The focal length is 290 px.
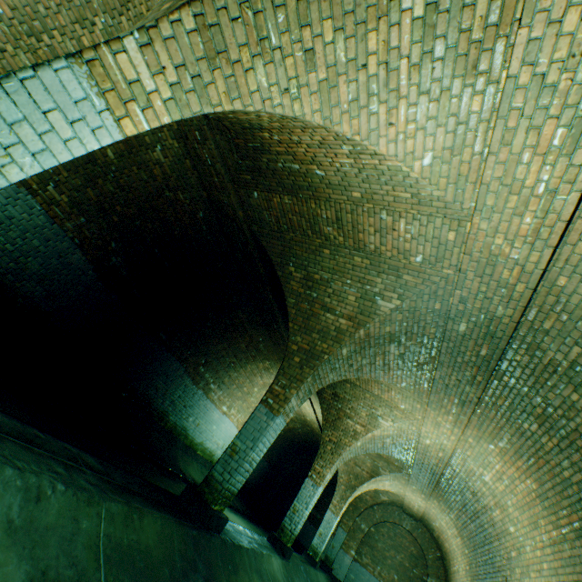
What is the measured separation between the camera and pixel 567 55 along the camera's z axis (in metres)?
2.15

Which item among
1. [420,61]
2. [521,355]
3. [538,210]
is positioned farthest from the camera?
[521,355]

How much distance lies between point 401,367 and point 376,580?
48.2 ft

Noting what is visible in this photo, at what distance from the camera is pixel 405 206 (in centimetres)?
384

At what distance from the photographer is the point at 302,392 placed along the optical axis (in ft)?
17.8

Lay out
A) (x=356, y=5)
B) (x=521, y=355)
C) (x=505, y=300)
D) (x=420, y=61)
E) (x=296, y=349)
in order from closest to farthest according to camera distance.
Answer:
(x=356, y=5)
(x=420, y=61)
(x=505, y=300)
(x=521, y=355)
(x=296, y=349)

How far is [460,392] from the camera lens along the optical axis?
220 inches

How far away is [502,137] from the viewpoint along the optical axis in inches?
106

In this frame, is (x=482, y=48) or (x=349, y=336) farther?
(x=349, y=336)

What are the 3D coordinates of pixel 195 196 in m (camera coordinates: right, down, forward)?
(-2.17, -2.13, 6.59)

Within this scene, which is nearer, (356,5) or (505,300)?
(356,5)

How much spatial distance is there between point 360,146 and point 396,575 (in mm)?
19105

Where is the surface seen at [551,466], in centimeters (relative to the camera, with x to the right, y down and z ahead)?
(417, 280, 465)

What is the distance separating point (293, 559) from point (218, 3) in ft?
38.6

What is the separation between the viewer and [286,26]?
7.68 feet

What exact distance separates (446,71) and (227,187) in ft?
13.3

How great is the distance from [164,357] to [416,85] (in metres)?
8.91

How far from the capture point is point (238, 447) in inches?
190

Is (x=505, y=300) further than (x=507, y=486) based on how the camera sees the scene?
No

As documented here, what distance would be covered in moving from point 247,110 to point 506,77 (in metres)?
2.19

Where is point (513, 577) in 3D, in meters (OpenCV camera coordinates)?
(4.79, 6.18, 6.27)

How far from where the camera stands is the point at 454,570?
11.5 meters

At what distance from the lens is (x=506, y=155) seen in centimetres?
277
